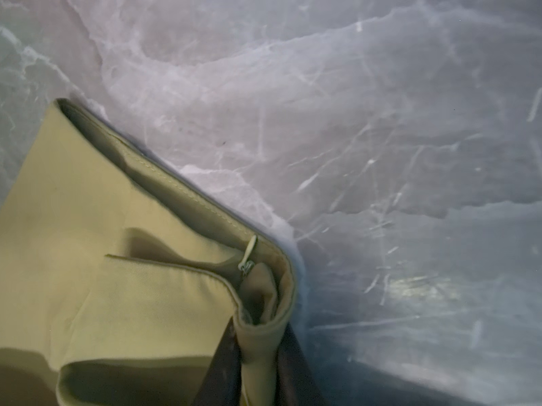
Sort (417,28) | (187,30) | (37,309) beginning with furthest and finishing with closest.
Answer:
(37,309) > (187,30) > (417,28)

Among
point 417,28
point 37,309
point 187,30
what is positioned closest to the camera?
point 417,28

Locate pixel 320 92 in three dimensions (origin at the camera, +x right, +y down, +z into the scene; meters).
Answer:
(0.022, -0.048, 0.105)

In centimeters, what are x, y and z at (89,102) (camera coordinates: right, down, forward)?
(-11.6, -6.1, 13.7)

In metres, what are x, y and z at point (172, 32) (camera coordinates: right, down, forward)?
(-0.055, -0.090, 0.122)

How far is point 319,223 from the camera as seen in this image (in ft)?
0.353

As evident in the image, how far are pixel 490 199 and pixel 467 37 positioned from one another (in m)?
0.060

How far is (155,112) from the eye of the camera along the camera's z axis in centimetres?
12.6

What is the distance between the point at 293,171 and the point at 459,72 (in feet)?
0.243

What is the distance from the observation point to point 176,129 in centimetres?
12.3

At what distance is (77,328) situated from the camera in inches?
5.02

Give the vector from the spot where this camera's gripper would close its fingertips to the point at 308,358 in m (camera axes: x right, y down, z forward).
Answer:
(0.024, 0.021, 0.015)

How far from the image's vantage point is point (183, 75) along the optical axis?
0.121 metres

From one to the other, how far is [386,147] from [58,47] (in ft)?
0.694

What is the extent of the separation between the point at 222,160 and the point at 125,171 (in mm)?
61

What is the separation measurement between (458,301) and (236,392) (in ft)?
0.296

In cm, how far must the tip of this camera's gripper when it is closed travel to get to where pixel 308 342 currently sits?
3.1

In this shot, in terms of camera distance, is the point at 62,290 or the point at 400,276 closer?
the point at 400,276

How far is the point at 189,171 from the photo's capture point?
0.400ft

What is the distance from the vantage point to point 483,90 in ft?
0.301

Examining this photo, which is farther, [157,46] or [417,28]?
[157,46]

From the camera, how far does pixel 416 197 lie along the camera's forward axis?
0.098 metres

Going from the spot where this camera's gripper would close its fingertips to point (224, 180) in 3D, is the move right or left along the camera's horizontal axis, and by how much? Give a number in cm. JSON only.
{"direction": "left", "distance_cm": 1.8}

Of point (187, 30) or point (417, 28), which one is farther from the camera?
point (187, 30)

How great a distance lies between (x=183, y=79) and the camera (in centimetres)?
12.1

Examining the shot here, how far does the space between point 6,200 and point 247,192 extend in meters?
0.184

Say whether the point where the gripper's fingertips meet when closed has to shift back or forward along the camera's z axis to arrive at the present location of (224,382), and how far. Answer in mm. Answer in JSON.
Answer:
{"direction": "back", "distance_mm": 33}
